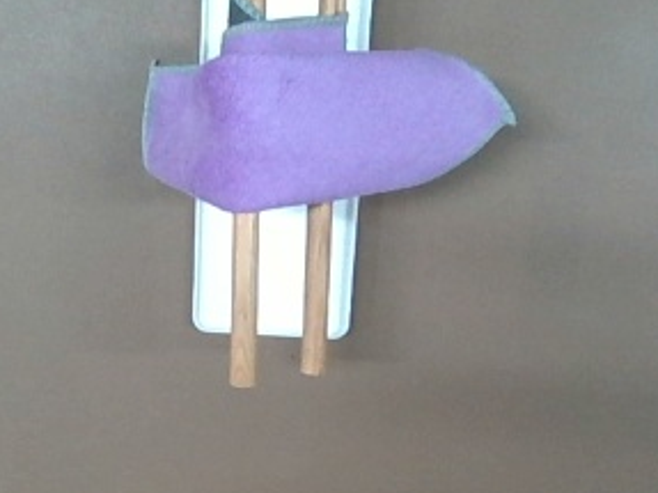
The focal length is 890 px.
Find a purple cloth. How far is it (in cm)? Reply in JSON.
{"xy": [290, 120], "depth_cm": 44.2}
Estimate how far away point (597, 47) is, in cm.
56.6
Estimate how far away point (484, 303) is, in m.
0.61
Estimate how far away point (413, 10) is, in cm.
56.1
